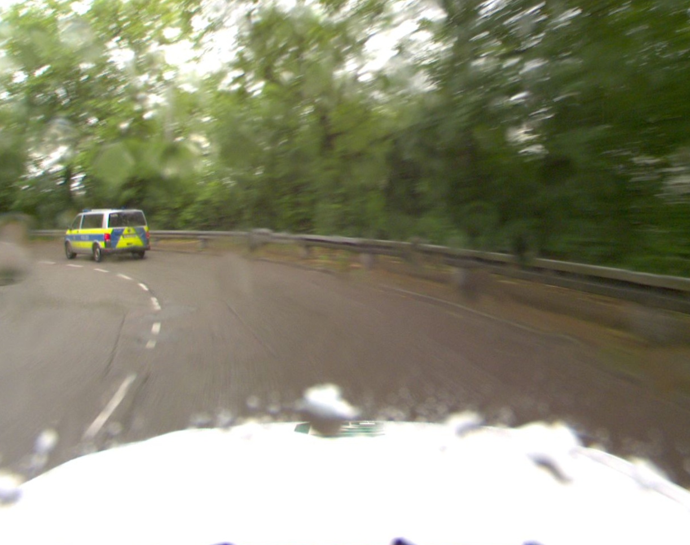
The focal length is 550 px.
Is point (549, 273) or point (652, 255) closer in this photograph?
point (549, 273)

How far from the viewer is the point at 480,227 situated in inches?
474

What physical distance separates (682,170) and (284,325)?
6.44 m

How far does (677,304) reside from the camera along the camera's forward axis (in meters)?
4.93

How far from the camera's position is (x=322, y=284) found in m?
11.7

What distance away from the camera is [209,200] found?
29072 mm

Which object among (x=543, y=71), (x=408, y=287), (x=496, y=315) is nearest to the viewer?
(x=496, y=315)

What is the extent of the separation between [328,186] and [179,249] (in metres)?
7.92

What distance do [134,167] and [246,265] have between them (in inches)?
583

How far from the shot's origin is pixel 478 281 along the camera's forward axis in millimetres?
10451

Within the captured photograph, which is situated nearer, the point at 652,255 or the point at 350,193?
the point at 652,255

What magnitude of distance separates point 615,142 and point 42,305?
10.8 metres

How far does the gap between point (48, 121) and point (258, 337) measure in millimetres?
28944

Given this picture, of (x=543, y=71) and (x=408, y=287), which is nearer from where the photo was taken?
(x=543, y=71)

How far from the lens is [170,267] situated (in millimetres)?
17089

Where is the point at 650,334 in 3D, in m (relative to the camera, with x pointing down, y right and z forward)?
(0.55, 2.86, 5.31)

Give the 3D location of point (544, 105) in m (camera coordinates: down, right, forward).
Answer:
(-2.80, 3.36, 9.12)

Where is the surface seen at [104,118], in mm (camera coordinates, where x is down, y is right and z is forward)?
(-8172, -13013, 28475)

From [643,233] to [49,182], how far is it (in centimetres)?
3221

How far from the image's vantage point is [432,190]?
13.1m

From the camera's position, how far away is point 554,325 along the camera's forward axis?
6.39 meters

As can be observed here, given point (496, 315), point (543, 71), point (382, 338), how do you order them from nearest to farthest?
point (382, 338)
point (496, 315)
point (543, 71)

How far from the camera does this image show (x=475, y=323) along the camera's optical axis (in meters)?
7.19
